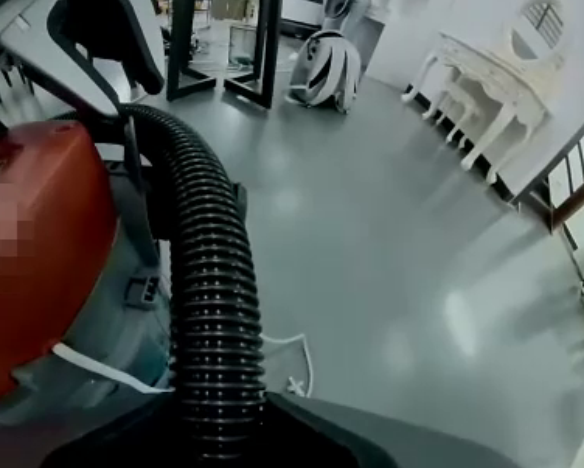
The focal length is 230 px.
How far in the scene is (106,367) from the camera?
10.4 cm

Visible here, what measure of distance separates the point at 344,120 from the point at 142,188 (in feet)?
4.782

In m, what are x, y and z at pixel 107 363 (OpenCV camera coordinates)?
(-0.126, 0.090, 0.116)

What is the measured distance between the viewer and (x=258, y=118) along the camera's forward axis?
109.8cm

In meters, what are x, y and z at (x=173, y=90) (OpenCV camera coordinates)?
(-0.514, -0.711, 0.971)

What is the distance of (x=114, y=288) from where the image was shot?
0.130m

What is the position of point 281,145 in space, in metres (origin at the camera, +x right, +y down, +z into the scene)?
(-0.031, -0.372, 0.999)

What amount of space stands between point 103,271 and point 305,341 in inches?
19.28

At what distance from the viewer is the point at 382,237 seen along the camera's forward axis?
33.35 inches

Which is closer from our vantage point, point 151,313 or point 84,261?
point 84,261

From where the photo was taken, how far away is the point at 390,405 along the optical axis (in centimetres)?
50.0

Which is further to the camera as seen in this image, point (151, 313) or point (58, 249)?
point (151, 313)

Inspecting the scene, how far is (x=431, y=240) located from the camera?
37.59 inches

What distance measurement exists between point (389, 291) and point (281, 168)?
21.75 inches

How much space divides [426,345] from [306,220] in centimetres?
52.0

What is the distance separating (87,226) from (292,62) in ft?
7.930

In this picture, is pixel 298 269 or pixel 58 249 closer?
pixel 58 249

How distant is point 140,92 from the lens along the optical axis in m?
1.022

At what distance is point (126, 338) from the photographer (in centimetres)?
13.6

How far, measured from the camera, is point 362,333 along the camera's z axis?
1.935 ft

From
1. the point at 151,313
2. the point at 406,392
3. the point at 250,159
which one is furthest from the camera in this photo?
the point at 250,159

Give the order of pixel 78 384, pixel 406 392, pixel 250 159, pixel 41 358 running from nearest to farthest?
pixel 41 358 → pixel 78 384 → pixel 406 392 → pixel 250 159

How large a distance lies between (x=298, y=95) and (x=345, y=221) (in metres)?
0.875
